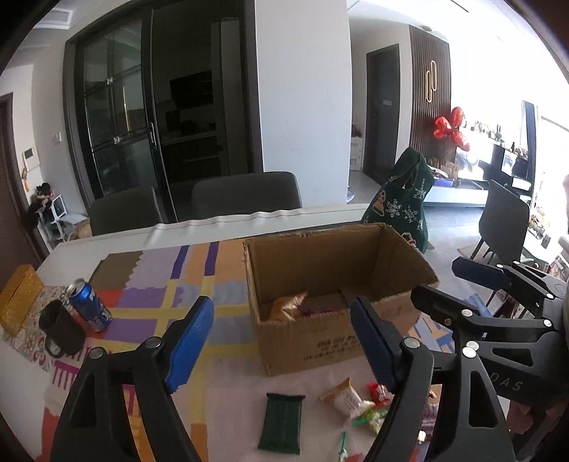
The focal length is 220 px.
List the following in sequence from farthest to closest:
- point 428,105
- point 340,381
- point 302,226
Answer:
point 428,105, point 302,226, point 340,381

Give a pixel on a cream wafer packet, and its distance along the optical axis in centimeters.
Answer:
[345, 398], 22.1 centimeters

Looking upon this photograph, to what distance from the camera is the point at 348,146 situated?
133.9 centimetres

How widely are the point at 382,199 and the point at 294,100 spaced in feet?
3.457

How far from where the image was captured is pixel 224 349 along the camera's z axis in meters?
0.316

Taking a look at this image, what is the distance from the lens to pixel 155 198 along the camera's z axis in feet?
2.464

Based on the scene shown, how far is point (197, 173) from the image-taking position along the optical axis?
3.108 metres

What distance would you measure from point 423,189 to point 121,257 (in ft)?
2.679

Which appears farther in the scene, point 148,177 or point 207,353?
point 148,177

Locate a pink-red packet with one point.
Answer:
[317, 312]

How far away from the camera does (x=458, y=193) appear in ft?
6.570

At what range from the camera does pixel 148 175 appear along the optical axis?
1.379 meters

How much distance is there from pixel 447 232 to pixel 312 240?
2.272 meters

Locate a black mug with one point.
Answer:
(62, 332)

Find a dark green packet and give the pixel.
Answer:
(281, 423)

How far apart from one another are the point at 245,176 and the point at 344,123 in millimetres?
936

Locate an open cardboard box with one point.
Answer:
[317, 341]

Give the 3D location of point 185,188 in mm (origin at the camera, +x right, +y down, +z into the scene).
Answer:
(-1447, -807, 3005)

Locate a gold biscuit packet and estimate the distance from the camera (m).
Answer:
(286,306), 0.329 m

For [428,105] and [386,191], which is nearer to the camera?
[386,191]

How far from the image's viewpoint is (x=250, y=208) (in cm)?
72.0

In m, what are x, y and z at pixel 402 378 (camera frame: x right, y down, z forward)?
(0.044, 0.050, 0.060)

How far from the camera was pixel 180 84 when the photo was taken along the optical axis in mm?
2442
